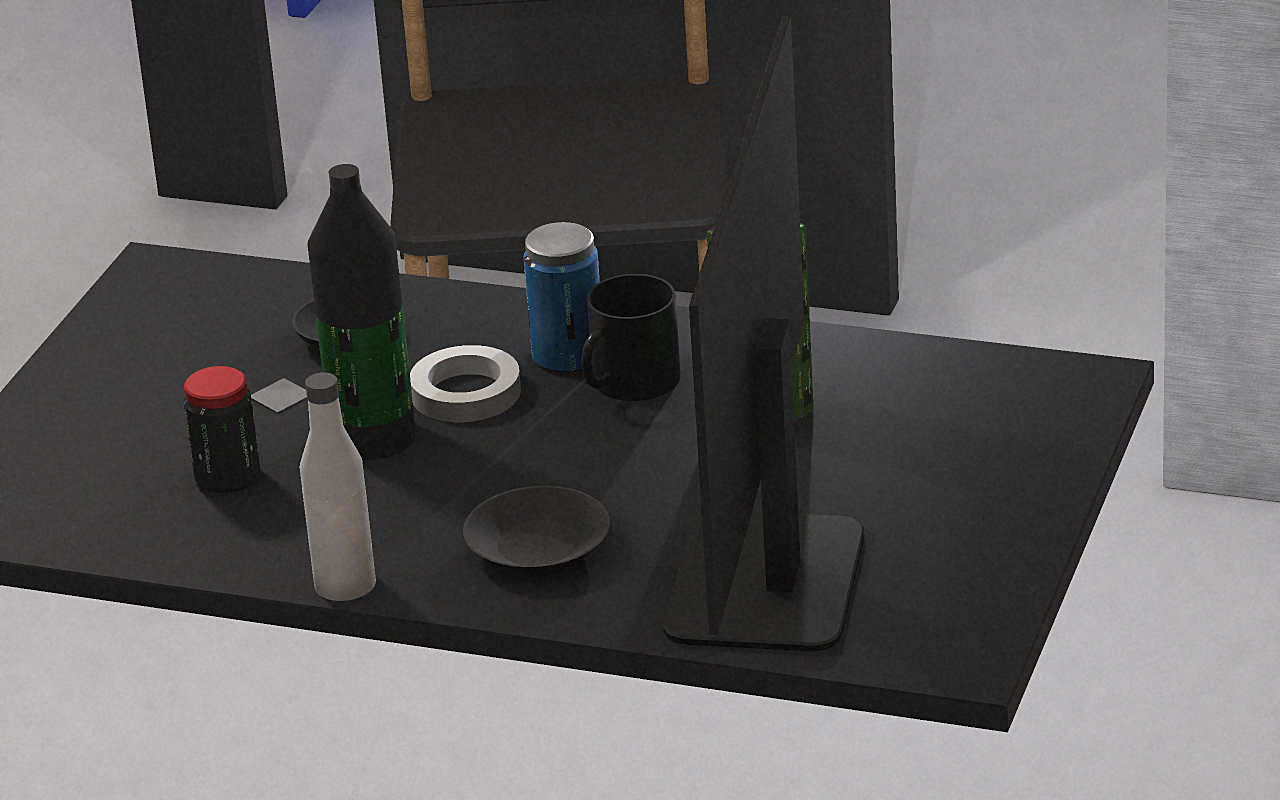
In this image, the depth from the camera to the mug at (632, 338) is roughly 411 cm.
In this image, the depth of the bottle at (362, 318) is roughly 400 cm.
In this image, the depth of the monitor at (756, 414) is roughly 373 cm.
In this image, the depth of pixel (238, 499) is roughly 404 cm.
